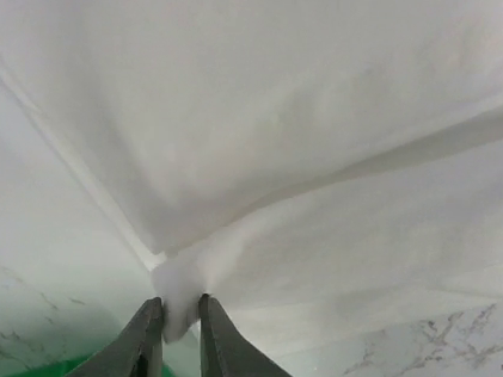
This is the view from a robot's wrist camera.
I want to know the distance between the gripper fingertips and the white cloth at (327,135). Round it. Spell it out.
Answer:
Seven centimetres
